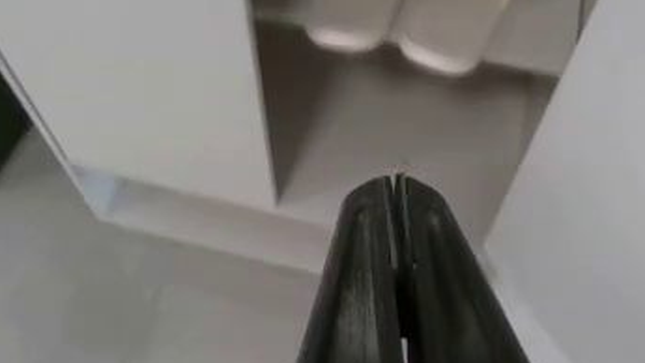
<question>please estimate depth for pixel (x=313, y=251)
A rough figure will do. Reply in plain English.</question>
<answer>The image puts pixel (x=313, y=251) at a depth of 796 millimetres.</answer>
<question>Has pixel (x=200, y=305) got more than 1900 millimetres of space between it and the camera? (yes/no)</question>
<answer>No.</answer>
<question>How distant is pixel (x=262, y=317) from pixel (x=313, y=251)? A rough figure will do. Reply in plain English.</question>
<answer>From pixel (x=313, y=251) to pixel (x=262, y=317) it is 113 millimetres.</answer>
<question>How far is pixel (x=262, y=317) from where the picture was taken? A rough figure will do. Reply in plain English.</question>
<answer>The camera's distance to pixel (x=262, y=317) comes out to 808 millimetres.</answer>
<question>Range to pixel (x=286, y=350)? A rough figure will do. Reply in plain English.</question>
<answer>The scene depth at pixel (x=286, y=350) is 783 millimetres.</answer>
